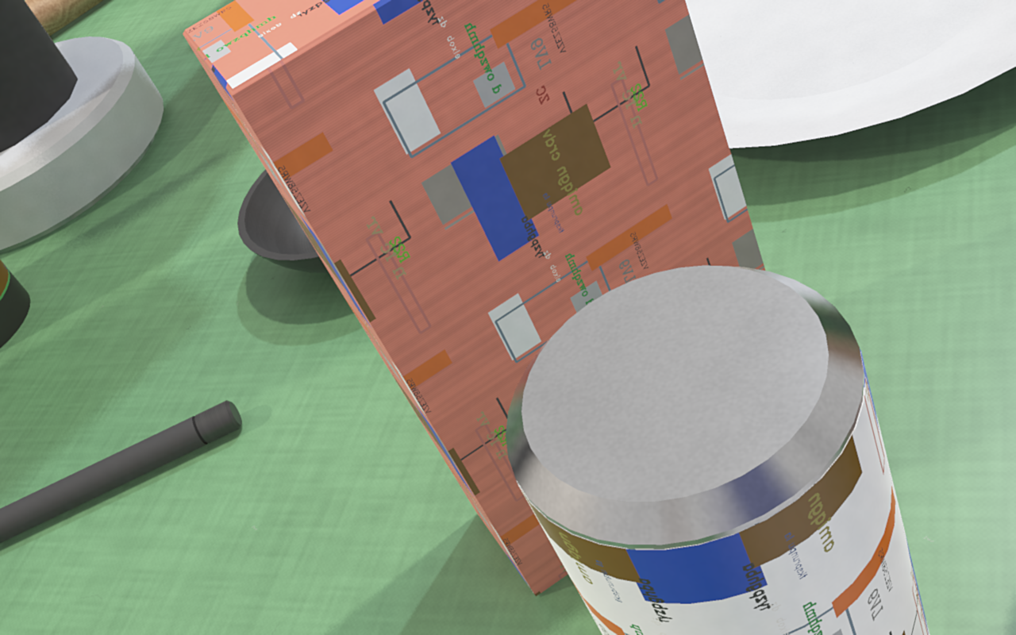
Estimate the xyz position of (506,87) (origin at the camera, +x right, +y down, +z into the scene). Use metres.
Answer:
(0.000, -0.046, 0.243)

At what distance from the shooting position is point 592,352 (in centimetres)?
18.3

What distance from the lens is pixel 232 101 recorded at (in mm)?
228

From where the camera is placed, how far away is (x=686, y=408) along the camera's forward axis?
168 mm

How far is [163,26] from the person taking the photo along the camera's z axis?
0.704m

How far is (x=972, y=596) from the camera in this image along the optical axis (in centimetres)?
27.9

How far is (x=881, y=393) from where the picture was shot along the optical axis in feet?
1.081

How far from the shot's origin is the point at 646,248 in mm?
280

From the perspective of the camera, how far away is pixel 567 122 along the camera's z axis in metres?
0.253

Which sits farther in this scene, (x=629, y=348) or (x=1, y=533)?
(x=1, y=533)

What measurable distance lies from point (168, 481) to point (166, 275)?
4.88 inches

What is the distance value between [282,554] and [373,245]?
154 millimetres

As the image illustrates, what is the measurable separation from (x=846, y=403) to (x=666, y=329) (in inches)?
1.19

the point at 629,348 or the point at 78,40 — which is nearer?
the point at 629,348

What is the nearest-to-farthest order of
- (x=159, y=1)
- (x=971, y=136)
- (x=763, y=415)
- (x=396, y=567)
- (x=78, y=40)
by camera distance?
(x=763, y=415)
(x=396, y=567)
(x=971, y=136)
(x=78, y=40)
(x=159, y=1)

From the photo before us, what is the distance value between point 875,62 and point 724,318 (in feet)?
0.935

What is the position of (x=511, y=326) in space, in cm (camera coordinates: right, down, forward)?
(0.1, 0.2, 27.3)

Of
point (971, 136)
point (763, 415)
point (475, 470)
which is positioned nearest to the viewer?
point (763, 415)

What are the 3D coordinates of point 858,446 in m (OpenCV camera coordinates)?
(0.047, 0.017, 0.164)

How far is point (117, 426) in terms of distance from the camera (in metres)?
0.443

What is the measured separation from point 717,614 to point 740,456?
0.025m

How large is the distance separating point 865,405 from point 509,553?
16.2 cm

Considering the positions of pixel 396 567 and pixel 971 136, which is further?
pixel 971 136
